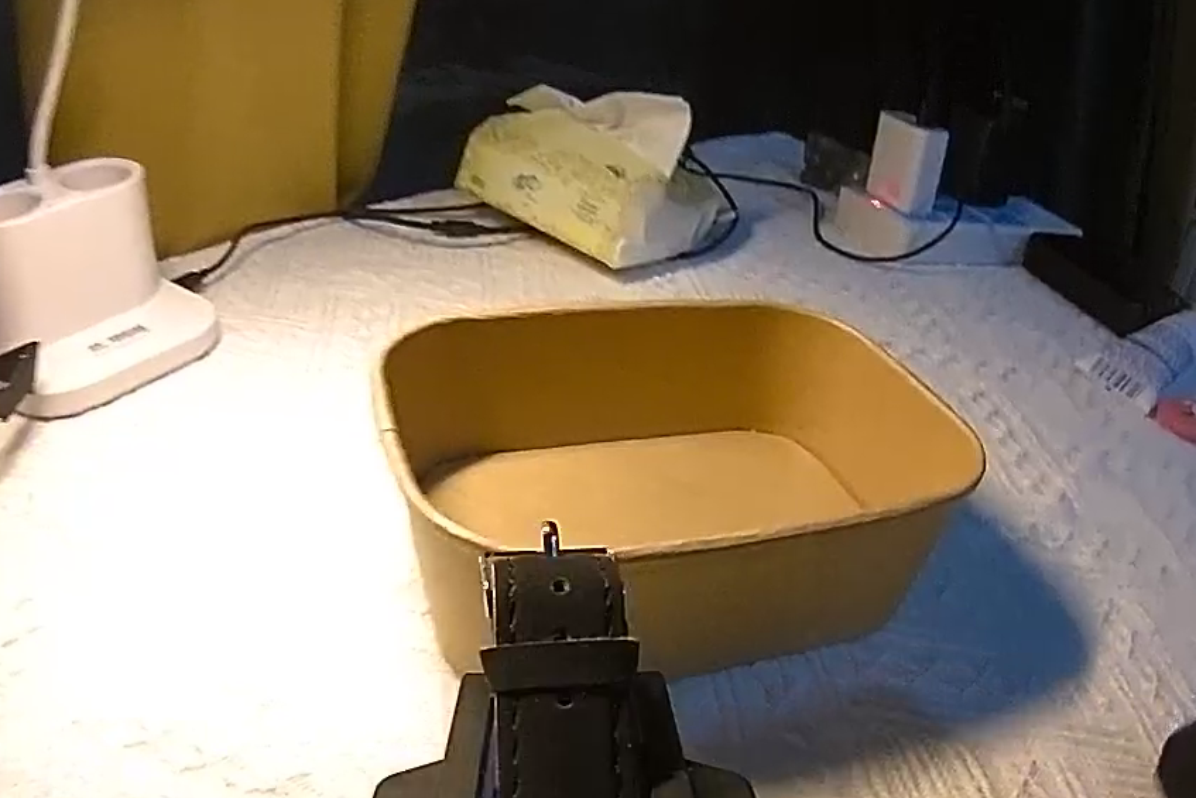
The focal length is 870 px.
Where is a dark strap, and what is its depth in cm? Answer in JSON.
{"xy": [565, 733], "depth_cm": 9.5}
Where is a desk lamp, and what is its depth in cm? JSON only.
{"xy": [55, 249], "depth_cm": 30.4}
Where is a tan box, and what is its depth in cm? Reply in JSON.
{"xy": [768, 479], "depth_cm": 29.5}
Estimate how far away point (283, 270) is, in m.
0.418
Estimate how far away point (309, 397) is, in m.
0.325
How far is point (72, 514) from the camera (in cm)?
25.3
